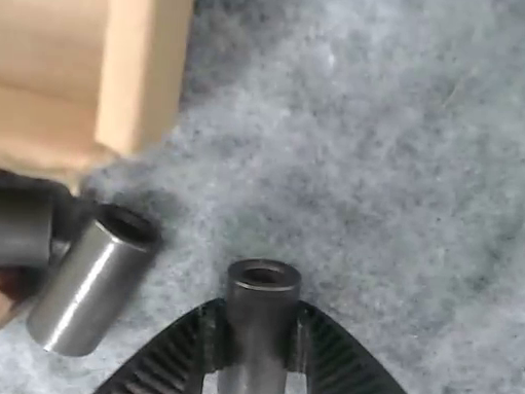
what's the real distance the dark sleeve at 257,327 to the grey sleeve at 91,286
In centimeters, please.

3.8 centimeters

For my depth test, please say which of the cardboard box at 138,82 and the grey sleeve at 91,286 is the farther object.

the grey sleeve

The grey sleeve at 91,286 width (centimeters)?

1.7 centimeters

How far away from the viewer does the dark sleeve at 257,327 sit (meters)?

0.109 meters

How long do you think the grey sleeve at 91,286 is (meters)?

0.037 meters

